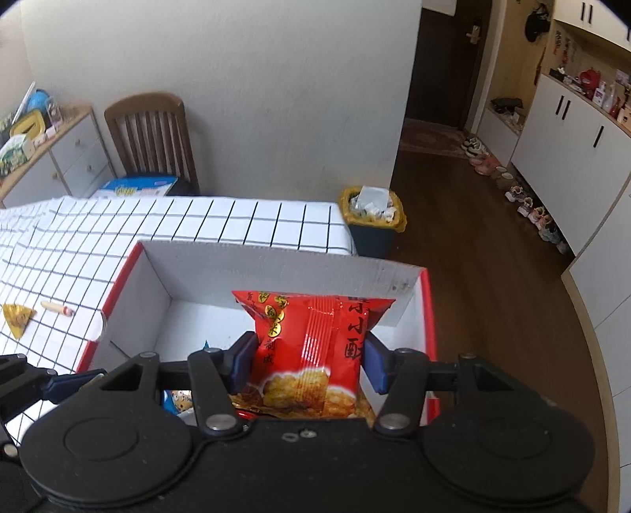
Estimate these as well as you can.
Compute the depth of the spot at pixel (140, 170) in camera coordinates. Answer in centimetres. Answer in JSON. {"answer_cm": 110.9}
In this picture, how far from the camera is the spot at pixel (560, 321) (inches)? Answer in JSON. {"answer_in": 45.0}
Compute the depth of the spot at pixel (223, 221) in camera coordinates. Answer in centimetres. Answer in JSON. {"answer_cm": 43.3}
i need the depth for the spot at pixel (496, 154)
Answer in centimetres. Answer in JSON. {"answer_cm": 199.3}
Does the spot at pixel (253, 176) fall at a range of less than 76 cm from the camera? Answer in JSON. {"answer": false}
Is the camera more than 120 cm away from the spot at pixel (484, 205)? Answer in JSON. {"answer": true}
